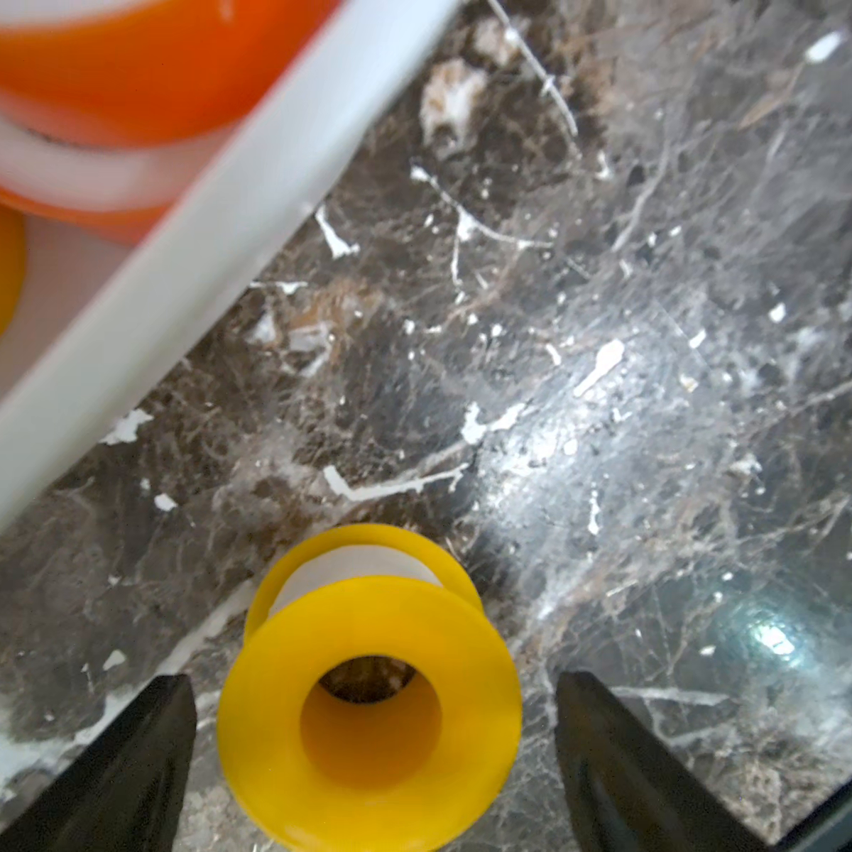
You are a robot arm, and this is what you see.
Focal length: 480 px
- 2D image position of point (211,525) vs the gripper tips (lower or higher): higher
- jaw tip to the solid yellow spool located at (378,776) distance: 1.5 centimeters
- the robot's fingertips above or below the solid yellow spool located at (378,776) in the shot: above
